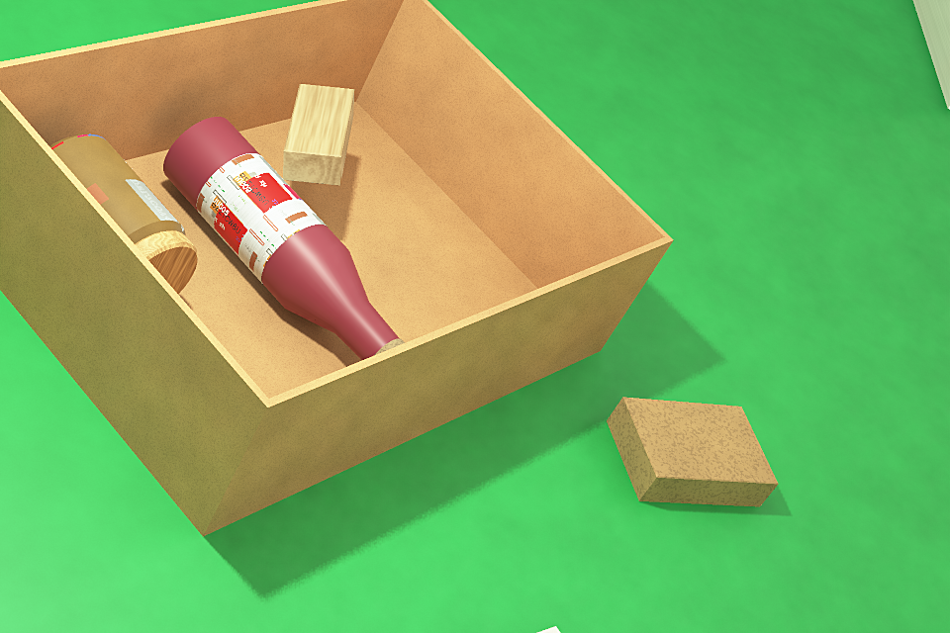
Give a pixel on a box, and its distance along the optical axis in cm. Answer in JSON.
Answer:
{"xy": [691, 453], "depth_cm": 125.5}

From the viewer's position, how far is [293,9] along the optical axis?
1276mm

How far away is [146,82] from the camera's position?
121.4 centimetres

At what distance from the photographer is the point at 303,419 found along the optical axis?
103.2 cm

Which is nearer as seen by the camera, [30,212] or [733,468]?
[30,212]

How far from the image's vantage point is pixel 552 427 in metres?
1.257

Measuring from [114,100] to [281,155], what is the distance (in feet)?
0.574

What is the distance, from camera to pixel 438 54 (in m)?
1.362

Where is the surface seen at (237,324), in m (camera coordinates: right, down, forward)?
(-0.162, 0.006, 1.193)

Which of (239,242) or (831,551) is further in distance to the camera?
(831,551)

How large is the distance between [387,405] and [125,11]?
0.471m

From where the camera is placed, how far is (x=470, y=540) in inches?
45.11

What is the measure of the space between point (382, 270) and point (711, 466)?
279mm

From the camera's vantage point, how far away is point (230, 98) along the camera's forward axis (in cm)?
130.1

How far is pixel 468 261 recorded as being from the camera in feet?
4.421

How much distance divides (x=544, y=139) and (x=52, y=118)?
0.364 meters

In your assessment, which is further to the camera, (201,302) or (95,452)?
(201,302)

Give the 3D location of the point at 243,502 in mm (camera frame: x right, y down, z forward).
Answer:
(-140, 113, 1063)
